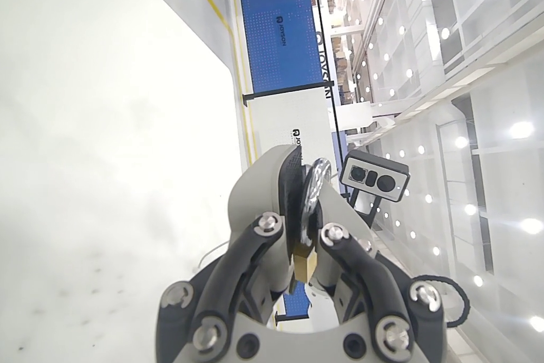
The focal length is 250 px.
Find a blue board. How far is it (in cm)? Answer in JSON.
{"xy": [278, 15], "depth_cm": 291.5}
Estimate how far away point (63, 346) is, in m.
0.174
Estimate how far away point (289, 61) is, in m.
2.967
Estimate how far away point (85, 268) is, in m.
0.203
